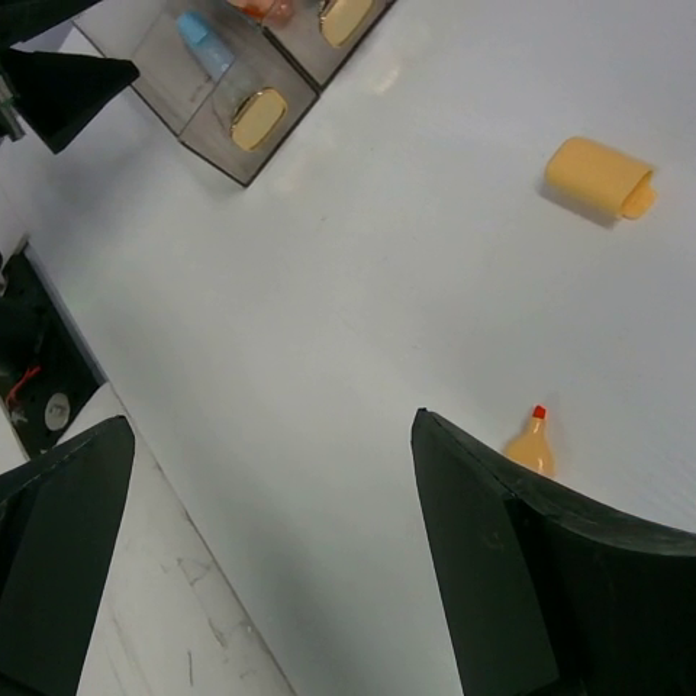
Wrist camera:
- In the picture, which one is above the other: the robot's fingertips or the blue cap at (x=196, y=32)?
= the blue cap at (x=196, y=32)
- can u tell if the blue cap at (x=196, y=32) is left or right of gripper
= left
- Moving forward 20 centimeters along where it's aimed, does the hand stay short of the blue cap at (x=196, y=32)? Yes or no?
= yes
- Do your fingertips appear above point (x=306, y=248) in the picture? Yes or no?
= no
